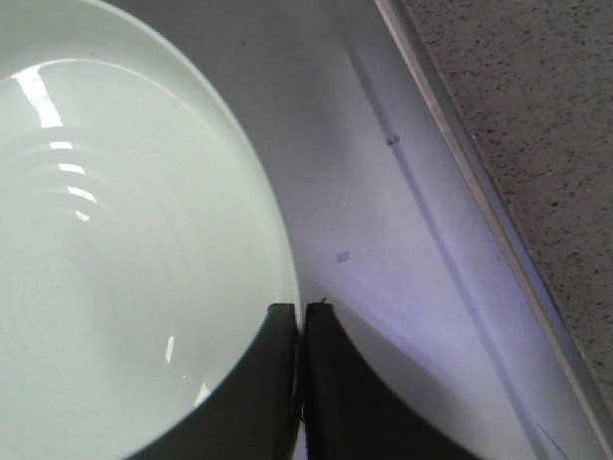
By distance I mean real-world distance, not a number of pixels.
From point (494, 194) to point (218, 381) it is 6.5 inches.
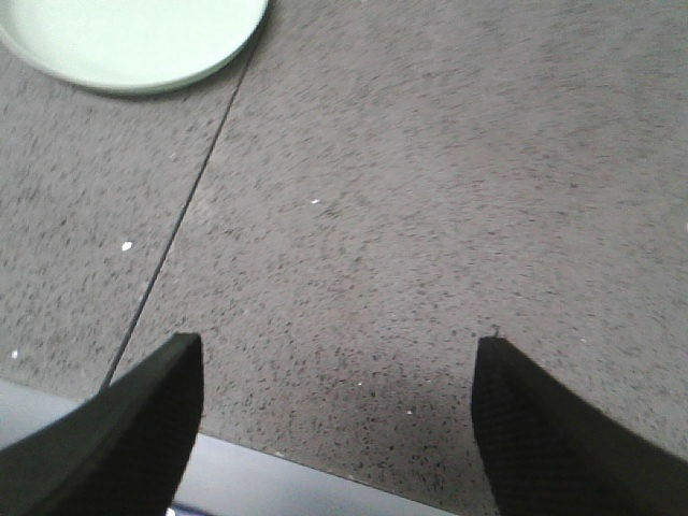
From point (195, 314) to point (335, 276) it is 3.2 inches.
